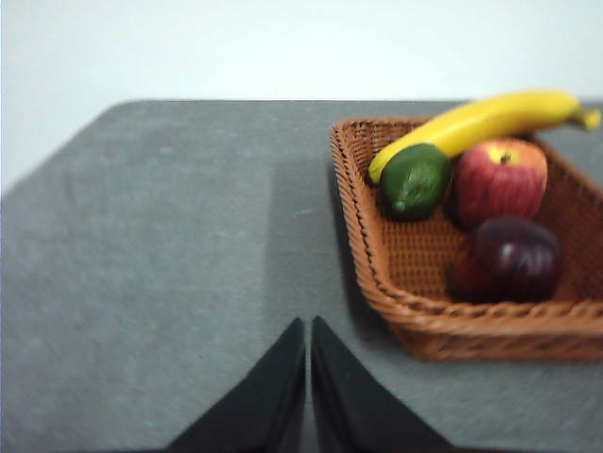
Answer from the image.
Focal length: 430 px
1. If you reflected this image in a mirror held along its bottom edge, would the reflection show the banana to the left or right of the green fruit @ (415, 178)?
Right
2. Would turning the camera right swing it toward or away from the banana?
Toward
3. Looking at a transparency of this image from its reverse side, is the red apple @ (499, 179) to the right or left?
Left
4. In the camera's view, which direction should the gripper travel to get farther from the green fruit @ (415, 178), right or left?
Left
